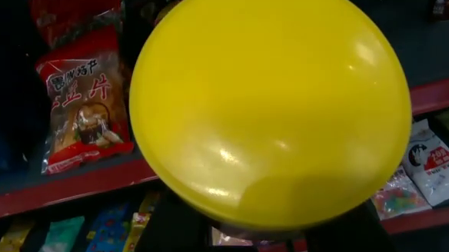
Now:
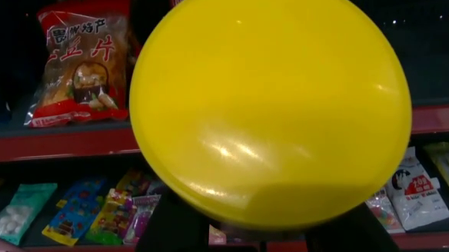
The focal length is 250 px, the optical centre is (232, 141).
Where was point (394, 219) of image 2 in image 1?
[417, 196]
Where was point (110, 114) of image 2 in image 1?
[117, 149]
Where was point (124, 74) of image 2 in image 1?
[123, 106]
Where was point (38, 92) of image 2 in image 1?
[48, 140]
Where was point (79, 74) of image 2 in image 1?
[82, 116]
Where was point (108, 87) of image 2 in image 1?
[111, 123]
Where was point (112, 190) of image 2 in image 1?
[136, 214]
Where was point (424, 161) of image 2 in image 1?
[439, 132]
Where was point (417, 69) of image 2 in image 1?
[409, 46]
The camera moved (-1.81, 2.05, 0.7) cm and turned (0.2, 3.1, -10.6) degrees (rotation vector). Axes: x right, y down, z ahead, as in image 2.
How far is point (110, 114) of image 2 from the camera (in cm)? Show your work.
Same point in image 1: (117, 149)
Lens distortion: small
Without the rotation = (117, 149) rotated by (-0.2, -3.1, 10.6) degrees = (101, 127)
Parallax in y = 127 - 114 = 13 px
Pixels from centre = 127 - 141 = -14 px
Depth = (focal length * move down - pixels from centre * move ahead) / parallax = (250 * 2.05 - (-14) * 0.7) / 13 = (512.5 - (-9.8)) / 13 = 522.3 / 13 = 40.2 cm
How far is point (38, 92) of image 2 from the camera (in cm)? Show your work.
Same point in image 1: (48, 140)
Lens distortion: small
Without the rotation = (48, 140) rotated by (-0.2, -3.1, 10.6) degrees = (30, 104)
Parallax in y = 104 - 92 = 12 px
Pixels from centre = 104 - 141 = -37 px
Depth = (focal length * move down - pixels from centre * move ahead) / parallax = (250 * 2.05 - (-37) * 0.7) / 12 = (512.5 - (-25.9)) / 12 = 538.4 / 12 = 44.9 cm
